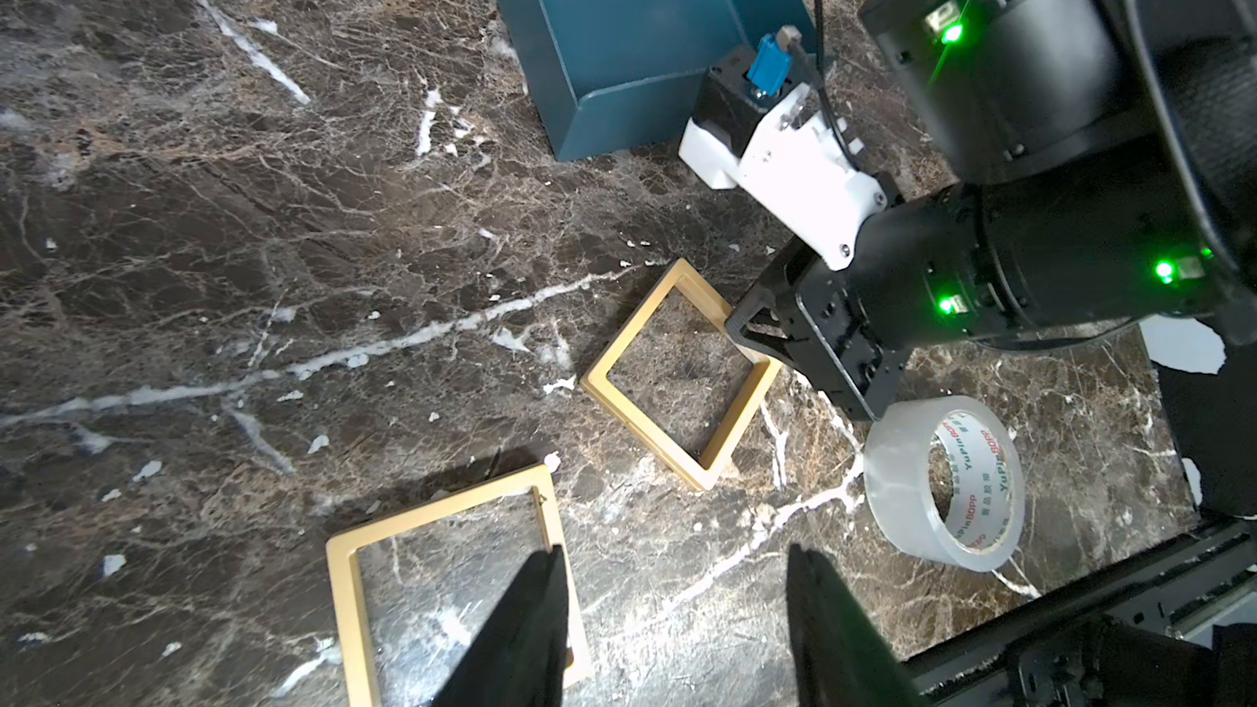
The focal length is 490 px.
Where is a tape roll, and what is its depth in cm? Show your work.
Location: (970, 539)
Edge pixels: (867, 494), (1022, 478)
Apparent size = √((1022 − 867)² + (494 − 478)²) = 156 px
Physical size ≈ 10.5 cm
Distance = focal length × physical size / apparent size = 490 × 10.5 / 156 = 33.0 cm
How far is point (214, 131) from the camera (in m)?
0.225
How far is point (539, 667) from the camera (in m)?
0.066
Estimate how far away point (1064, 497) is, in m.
0.409
